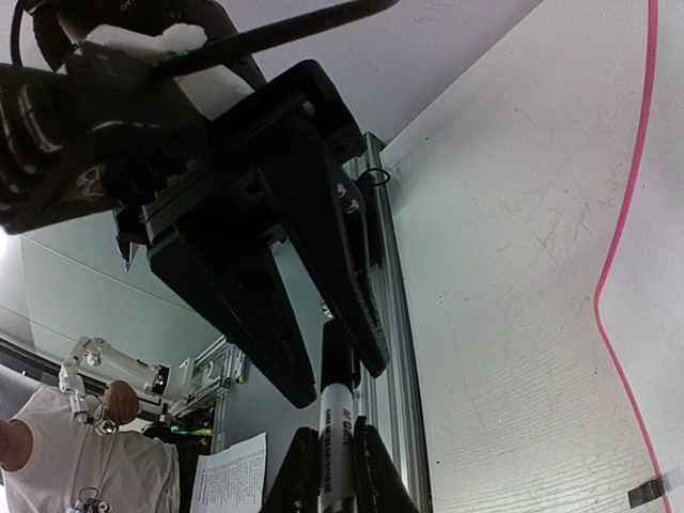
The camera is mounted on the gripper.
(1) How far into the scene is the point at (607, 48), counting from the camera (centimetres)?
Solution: Roughly 31 centimetres.
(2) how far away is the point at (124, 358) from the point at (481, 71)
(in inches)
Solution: Roughly 44 inches.
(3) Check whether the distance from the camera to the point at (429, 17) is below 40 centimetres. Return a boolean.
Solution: False
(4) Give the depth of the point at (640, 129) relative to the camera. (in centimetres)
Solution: Roughly 13 centimetres.
